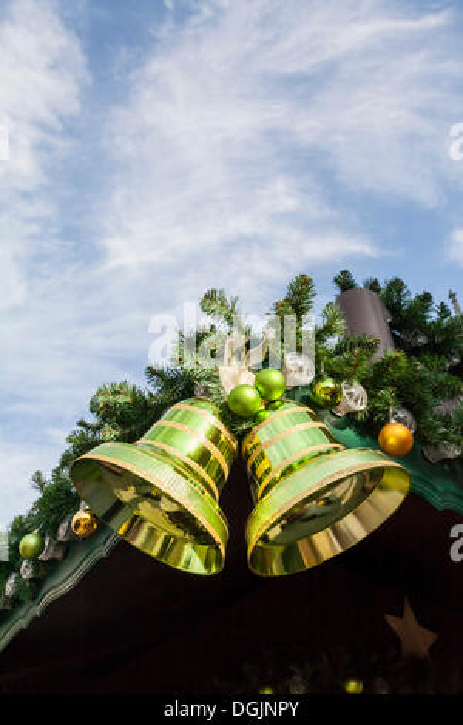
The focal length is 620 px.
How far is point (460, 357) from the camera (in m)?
2.304
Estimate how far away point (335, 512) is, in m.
1.361
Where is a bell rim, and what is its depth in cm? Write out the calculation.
Pixel: (292, 499)
Edge pixels: (246, 537), (406, 469)
Size in pixels = sqrt((406 - 246)**2 + (537 - 469)**2) = 174 px
True size ~ 32.9 cm
Depth = focal length * true size / size in pixels = 620 * 32.9 / 174 = 117.2 cm
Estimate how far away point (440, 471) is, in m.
1.515
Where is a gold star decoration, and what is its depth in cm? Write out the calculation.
Pixel: (411, 634)
Edge pixels: (389, 614), (428, 659)
Size in pixels = sqrt((428 - 389)**2 + (659 - 614)**2) = 60 px
True size ~ 17.6 cm
Depth = focal length * true size / size in pixels = 620 * 17.6 / 60 = 181.9 cm
